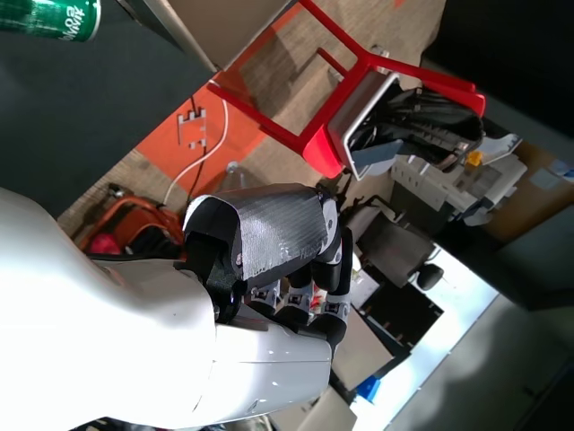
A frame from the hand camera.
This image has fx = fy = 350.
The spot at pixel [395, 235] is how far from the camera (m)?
Relative to the camera, the spot at pixel [395, 235] sits at a depth of 2.840 metres.
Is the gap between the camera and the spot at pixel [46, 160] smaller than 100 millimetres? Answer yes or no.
No
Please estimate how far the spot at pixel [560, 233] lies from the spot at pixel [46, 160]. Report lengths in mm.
The 3D distance between the spot at pixel [560, 233] and the spot at pixel [46, 160] comes to 4251 millimetres.
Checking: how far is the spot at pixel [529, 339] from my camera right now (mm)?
From where the picture was taken, the spot at pixel [529, 339] is about 4316 millimetres away.
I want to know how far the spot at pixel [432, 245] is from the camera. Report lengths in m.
The estimated depth of the spot at pixel [432, 245] from the camera is 2.741 metres.
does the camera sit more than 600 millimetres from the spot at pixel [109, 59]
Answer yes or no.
No
